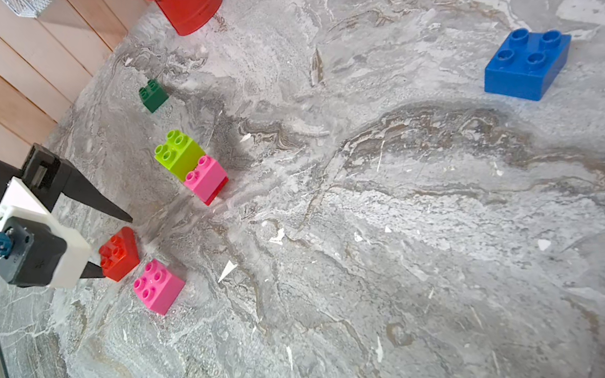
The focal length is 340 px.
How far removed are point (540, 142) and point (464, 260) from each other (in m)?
0.083

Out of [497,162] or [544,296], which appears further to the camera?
[497,162]

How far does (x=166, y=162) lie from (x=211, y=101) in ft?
0.498

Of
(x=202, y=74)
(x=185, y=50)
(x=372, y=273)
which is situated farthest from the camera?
(x=185, y=50)

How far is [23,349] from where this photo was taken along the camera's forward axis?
322mm

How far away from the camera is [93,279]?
335mm

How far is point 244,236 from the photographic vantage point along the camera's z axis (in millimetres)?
287

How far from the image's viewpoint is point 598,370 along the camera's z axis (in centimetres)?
17.2

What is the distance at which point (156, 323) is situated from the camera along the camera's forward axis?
0.899 feet

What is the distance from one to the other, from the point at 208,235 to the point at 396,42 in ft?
0.763

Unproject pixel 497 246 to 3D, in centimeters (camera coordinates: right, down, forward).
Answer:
(10.6, 3.1, 21.4)

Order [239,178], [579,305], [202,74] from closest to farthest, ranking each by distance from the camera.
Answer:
[579,305] → [239,178] → [202,74]

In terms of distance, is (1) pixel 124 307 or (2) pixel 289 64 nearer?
(1) pixel 124 307

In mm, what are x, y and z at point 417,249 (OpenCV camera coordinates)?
(69, 36, 229)

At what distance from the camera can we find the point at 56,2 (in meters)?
0.570

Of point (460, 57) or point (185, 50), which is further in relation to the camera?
point (185, 50)

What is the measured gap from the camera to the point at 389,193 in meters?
0.257

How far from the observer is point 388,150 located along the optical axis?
27.6 cm

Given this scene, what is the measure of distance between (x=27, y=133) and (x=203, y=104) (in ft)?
1.449

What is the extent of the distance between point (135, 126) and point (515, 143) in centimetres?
43.5

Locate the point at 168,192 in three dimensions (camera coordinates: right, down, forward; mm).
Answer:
(-149, 4, 359)

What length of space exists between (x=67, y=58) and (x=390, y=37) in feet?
1.967

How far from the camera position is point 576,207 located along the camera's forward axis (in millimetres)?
211
